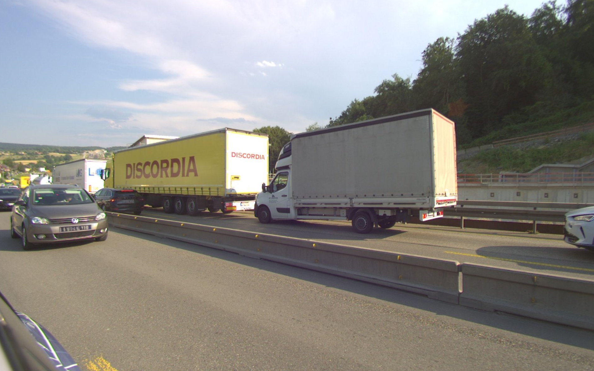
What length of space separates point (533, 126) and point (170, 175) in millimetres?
65332

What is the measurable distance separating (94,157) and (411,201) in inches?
1132

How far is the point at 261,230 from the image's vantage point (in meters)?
10.9

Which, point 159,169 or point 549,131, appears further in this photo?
point 549,131

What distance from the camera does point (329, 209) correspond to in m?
10.7

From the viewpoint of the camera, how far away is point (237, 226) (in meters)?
12.0

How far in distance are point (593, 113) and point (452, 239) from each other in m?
63.5

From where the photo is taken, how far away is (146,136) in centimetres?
4533

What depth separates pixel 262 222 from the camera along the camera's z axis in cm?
1244

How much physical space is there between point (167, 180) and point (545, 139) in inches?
2424

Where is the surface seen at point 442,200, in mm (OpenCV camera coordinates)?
(4041, 402, 8712)

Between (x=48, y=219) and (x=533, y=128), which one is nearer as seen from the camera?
(x=48, y=219)

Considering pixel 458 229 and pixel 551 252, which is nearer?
pixel 551 252

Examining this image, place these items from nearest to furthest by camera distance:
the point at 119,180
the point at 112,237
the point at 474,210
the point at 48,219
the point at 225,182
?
the point at 48,219 < the point at 112,237 < the point at 474,210 < the point at 225,182 < the point at 119,180

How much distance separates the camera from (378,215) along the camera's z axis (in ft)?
31.7

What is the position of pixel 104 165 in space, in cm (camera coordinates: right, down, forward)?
(-1501, -149, 2408)

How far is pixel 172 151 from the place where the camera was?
1662cm

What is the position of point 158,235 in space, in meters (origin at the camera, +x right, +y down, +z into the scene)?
(-4.07, 1.41, 9.11)

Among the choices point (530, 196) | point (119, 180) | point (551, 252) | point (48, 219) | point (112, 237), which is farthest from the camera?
point (530, 196)

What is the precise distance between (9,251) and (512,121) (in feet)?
250

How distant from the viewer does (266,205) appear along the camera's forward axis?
12202mm

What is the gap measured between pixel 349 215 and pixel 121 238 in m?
7.13

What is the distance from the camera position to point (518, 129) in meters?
58.8
